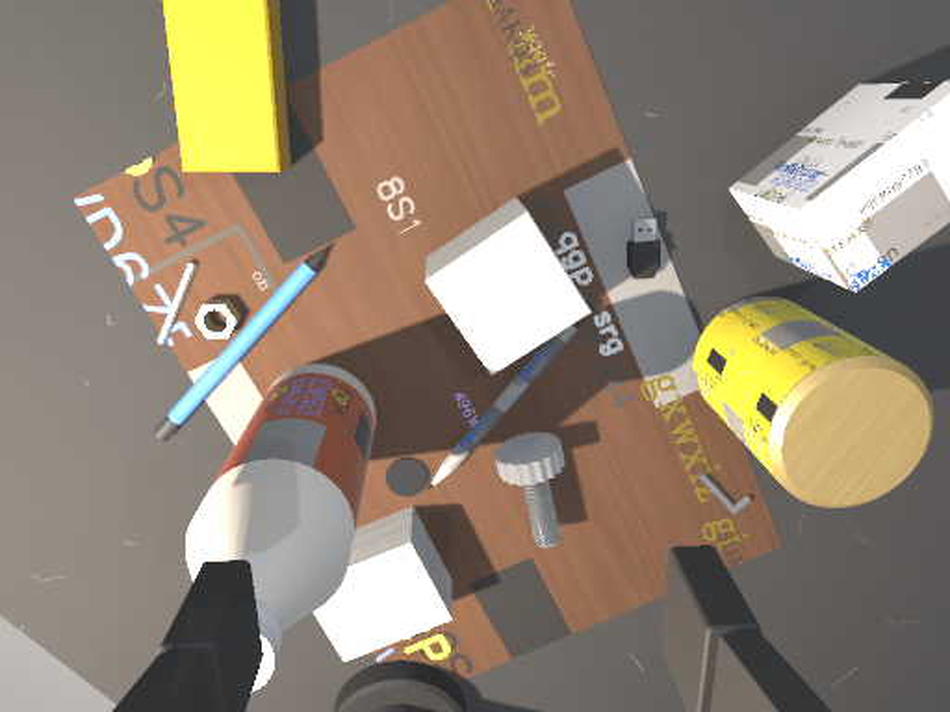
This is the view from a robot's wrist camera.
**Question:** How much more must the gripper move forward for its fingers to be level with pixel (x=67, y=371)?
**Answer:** 27.2 centimetres

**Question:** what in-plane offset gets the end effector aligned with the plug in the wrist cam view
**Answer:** 10.2 centimetres right and 1.2 centimetres up

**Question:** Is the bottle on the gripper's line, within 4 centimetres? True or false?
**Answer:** false

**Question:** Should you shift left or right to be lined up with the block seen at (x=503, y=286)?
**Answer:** right

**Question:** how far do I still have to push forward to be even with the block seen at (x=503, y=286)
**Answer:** 21.9 centimetres

